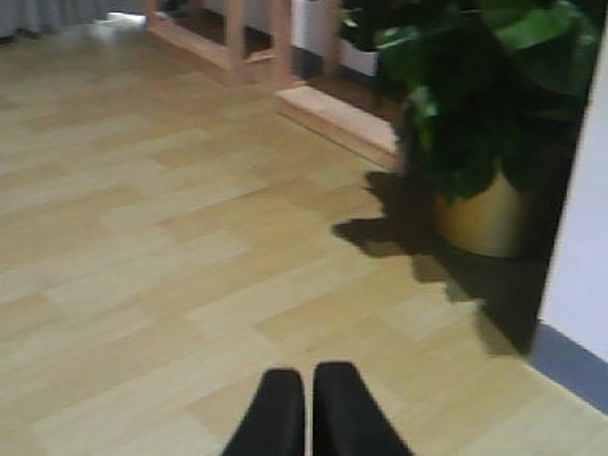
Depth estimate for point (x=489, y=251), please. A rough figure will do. 1.9 m.
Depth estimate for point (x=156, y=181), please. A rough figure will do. 2.2 m.
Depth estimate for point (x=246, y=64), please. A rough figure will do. 2.9 m.
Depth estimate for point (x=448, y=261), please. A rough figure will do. 1.9 m.
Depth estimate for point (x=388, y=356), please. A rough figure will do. 1.6 m.
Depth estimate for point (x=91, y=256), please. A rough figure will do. 1.9 m.
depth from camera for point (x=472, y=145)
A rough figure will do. 1.7 m.
